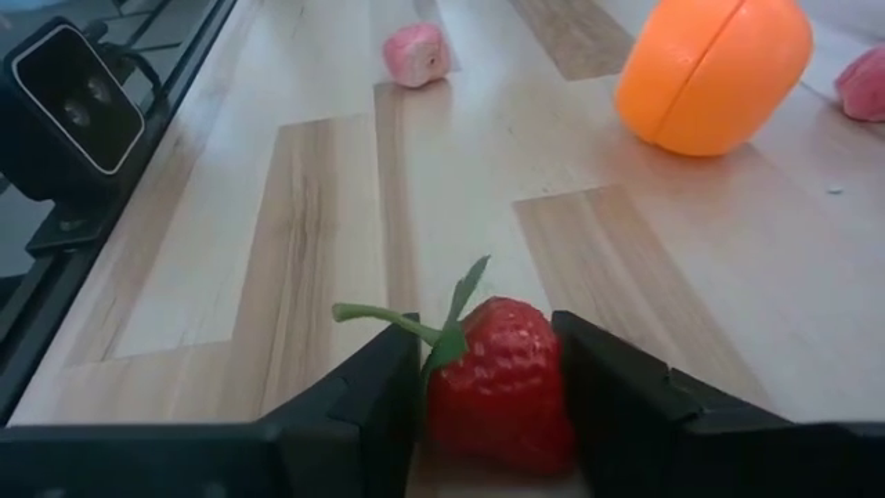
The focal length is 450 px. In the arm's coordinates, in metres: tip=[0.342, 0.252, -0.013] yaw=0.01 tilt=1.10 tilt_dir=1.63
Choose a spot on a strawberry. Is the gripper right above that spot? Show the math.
Strawberry: pixel (498, 381)
Spot straight below the gripper: (488, 329)
Gap right in the picture ~ 0.001 m
Gap up in the picture ~ -0.022 m
Picture right, in the arm's axes = (cos(yaw), sin(yaw)) = (cos(0.01), sin(0.01)) = (1.000, 0.010)
Picture up, in the arm's axes = (-sin(yaw), cos(yaw)) = (-0.010, 1.000)
Move = gap right * picture right + gap up * picture up = 0.001 * (1.000, 0.010) + (-0.022) * (-0.010, 1.000) = (0.001, -0.022) m
Goal = tip + move = (0.342, 0.252) + (0.001, -0.022) = (0.343, 0.230) m
Length of the move = sqrt(0.001**2 + (-0.022)**2) = 0.022 m
Lined up (within 0.02 m)? 0.022 >= 0.02, so no
